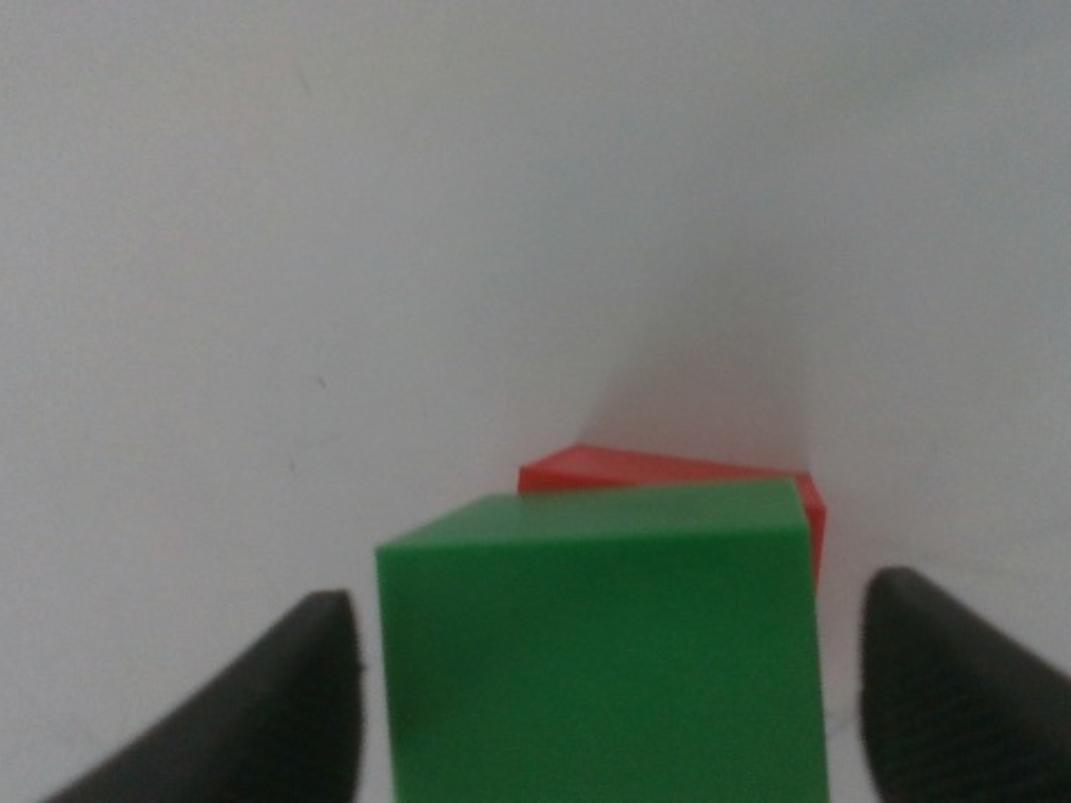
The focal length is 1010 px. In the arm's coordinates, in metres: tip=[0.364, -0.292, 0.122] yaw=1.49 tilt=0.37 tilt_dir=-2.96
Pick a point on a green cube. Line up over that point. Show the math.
Green cube: pixel (603, 654)
Where the gripper would land: (619, 665)
Offset right in the picture ≈ 0.000 m
Offset up in the picture ≈ 0.005 m
Picture right, in the arm's axes = (cos(yaw), sin(yaw)) = (cos(1.49), sin(1.49)) = (0.081, 0.997)
Picture up, in the arm's axes = (-sin(yaw), cos(yaw)) = (-0.997, 0.081)
Move = offset right × picture right + offset up × picture up = 0.000 × (0.081, 0.997) + 0.005 × (-0.997, 0.081) = (-0.005, 0.000) m
Goal = tip + move = (0.364, -0.292) + (-0.005, 0.000) = (0.359, -0.292) m
Length of the move = √((-0.005)² + 0.000²) = 0.005 m
Lined up before moving (within 0.02 m)? 0.005 < 0.02, so yes
